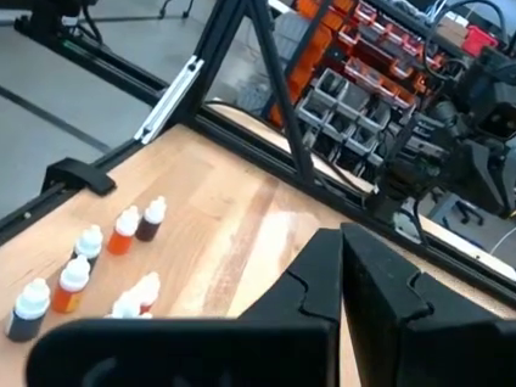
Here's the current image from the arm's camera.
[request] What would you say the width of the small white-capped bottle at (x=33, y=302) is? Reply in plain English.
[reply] The span of the small white-capped bottle at (x=33, y=302) from edge to edge is 0.7 inches.
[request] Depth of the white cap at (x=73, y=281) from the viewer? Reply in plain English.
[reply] The range from the camera to the white cap at (x=73, y=281) is 10.9 inches.
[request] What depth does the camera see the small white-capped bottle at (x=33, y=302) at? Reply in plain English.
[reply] From the viewpoint of this photo, the small white-capped bottle at (x=33, y=302) is 9.7 inches away.
